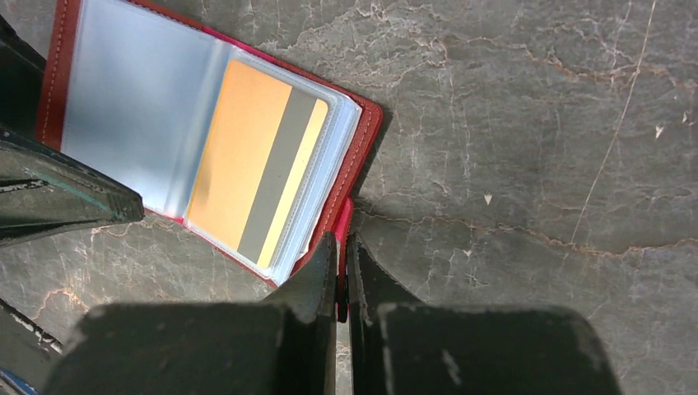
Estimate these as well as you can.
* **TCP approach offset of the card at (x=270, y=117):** 4.7 centimetres
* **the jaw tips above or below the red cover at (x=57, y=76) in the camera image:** Below
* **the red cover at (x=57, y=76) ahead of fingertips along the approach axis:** 7.3 centimetres
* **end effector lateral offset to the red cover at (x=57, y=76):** Left by 14.0 centimetres
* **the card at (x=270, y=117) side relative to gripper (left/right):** Left
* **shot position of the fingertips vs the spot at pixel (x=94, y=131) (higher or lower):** Lower
